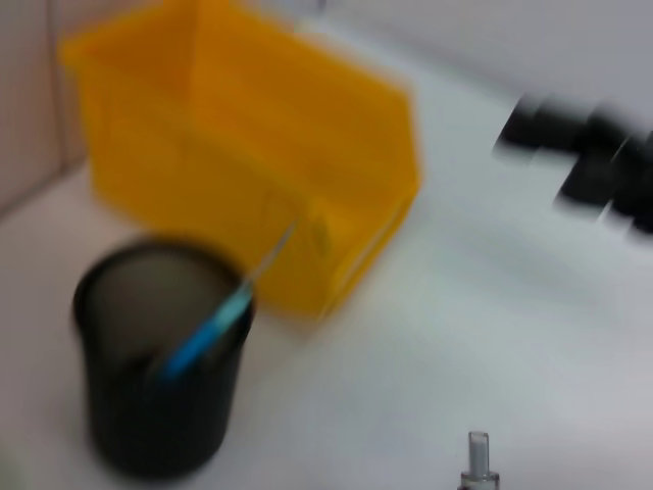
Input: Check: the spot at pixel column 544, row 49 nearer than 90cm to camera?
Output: Yes.
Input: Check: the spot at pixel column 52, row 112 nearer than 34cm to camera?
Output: No.
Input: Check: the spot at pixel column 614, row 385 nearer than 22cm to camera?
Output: No.
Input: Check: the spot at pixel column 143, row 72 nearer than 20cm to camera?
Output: No.
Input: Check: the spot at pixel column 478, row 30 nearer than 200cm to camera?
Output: Yes.
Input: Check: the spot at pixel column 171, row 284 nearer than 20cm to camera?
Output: No.
